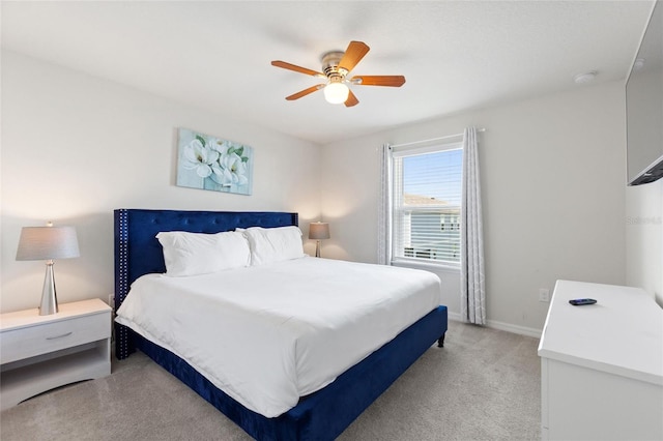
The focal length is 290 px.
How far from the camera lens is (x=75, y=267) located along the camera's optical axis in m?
2.47

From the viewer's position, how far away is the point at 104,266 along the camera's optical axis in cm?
262

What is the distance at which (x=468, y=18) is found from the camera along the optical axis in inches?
71.1

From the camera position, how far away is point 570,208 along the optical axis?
2807mm

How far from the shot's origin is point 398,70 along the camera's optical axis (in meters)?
2.44

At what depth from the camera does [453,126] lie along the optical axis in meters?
3.51

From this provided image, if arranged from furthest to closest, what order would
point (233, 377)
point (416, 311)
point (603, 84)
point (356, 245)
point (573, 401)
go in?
1. point (356, 245)
2. point (603, 84)
3. point (416, 311)
4. point (233, 377)
5. point (573, 401)

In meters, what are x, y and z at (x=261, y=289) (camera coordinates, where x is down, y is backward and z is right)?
(0.49, -2.05, -0.50)

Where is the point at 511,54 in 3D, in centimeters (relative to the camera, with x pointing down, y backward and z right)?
(-126, -218, 136)

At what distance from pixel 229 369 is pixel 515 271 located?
2991 millimetres

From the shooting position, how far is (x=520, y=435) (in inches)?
63.8

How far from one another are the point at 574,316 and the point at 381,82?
182cm

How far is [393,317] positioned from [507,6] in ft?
6.64

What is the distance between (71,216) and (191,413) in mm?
1935

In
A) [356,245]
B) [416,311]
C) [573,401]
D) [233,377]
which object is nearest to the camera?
[573,401]

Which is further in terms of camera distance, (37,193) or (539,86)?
(539,86)

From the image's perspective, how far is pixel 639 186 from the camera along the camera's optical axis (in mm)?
2168

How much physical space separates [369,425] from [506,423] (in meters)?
0.82

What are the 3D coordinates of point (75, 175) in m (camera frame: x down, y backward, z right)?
(-0.39, -2.47, -2.20)

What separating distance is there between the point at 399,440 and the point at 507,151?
116 inches

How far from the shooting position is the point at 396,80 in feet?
6.70

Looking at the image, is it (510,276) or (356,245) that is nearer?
(510,276)
